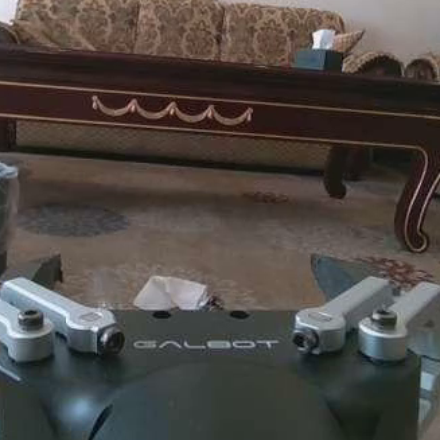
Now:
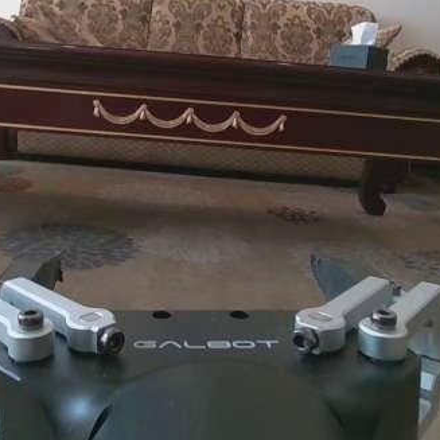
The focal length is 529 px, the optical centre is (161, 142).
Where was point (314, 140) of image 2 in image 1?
[275, 129]
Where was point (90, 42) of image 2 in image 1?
[83, 44]
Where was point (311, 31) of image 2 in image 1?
[285, 34]
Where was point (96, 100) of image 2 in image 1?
[94, 95]
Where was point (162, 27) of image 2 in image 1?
[148, 30]
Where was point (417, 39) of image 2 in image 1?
[379, 42]
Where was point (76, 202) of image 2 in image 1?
[73, 187]
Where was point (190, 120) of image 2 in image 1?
[173, 112]
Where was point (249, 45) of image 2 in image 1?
[228, 46]
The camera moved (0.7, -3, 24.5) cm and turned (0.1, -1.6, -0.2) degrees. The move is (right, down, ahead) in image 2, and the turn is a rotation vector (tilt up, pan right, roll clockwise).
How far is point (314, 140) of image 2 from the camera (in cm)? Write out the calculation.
Same point in image 1: (275, 129)
Lens distortion: small
With the camera's turn undone = (275, 129) rotated by (-0.1, 1.6, 0.2) degrees = (291, 130)
Parallax in x = 291 - 314 = -23 px
Pixels from centre = 291 - 161 = 130 px
Depth = (focal length * move right - pixels from centre * move ahead) / parallax = (529 * 0.7 - 130 * 24.5) / (-23) = (370.3 - 3185) / (-23) = -2814.7 / (-23) = 122.4 cm
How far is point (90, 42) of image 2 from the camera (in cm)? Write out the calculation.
Same point in image 1: (83, 44)
Lens distortion: small
With the camera's turn undone = (83, 44) rotated by (-0.1, 1.6, 0.2) degrees = (98, 45)
Parallax in x = 98 - 90 = 8 px, too small to triangulate
Depth ~ 252.3 cm
